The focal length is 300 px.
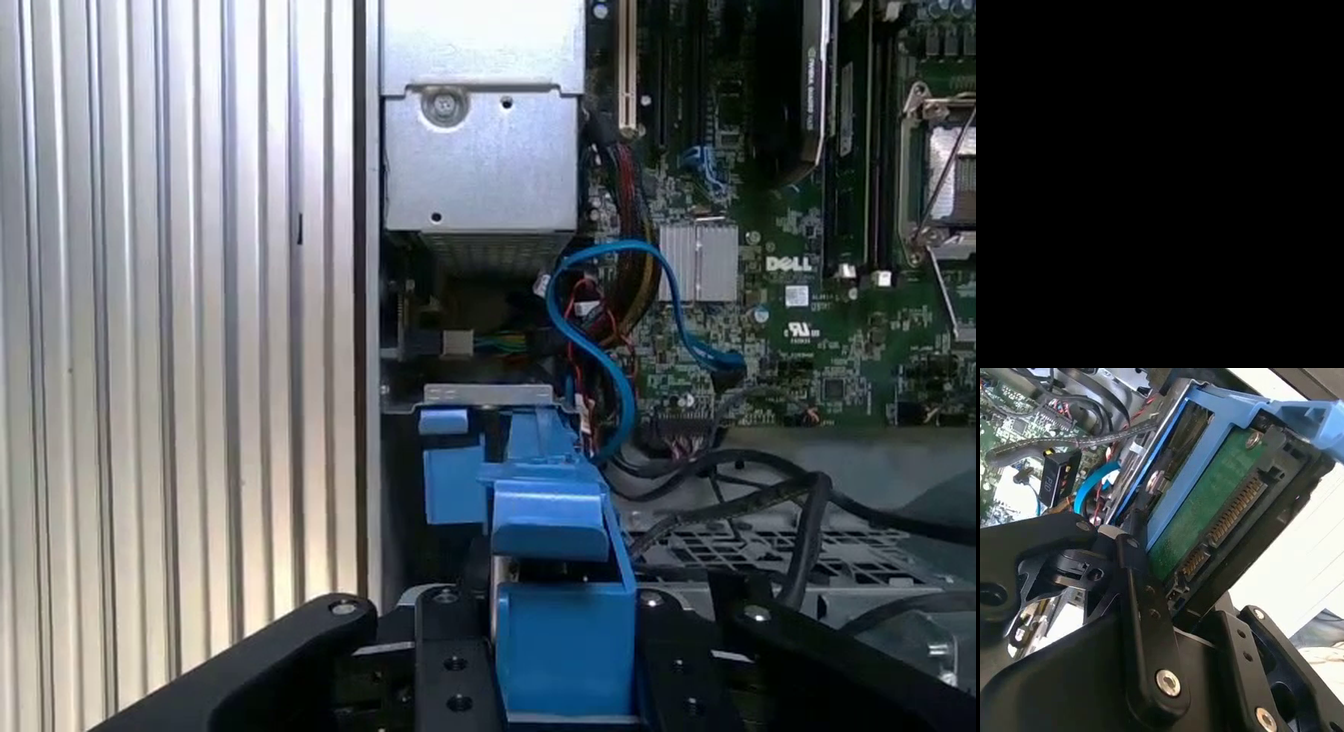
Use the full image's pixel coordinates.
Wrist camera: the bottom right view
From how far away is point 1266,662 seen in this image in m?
0.108

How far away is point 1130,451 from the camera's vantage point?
0.235 metres

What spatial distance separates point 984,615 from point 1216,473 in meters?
0.088

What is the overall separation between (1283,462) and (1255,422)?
0.95 inches

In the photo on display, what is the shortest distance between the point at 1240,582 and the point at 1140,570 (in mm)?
347

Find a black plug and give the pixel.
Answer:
(1061,470)

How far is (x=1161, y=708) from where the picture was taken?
60 millimetres

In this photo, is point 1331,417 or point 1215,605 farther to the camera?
point 1215,605

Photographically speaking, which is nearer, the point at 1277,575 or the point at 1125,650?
the point at 1125,650

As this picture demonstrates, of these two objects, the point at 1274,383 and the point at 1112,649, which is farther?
the point at 1274,383

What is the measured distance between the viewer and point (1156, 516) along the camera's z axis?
0.459 ft

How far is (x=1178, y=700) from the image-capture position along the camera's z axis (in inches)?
2.50

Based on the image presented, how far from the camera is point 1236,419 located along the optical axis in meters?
0.109

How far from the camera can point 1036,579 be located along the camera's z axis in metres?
0.098

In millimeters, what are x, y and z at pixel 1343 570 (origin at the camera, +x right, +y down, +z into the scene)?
(248, 28, 420)

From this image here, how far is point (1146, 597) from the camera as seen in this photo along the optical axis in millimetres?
88

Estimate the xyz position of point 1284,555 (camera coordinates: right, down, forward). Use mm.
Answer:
(161, 6, 403)

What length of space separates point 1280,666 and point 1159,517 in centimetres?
7.5
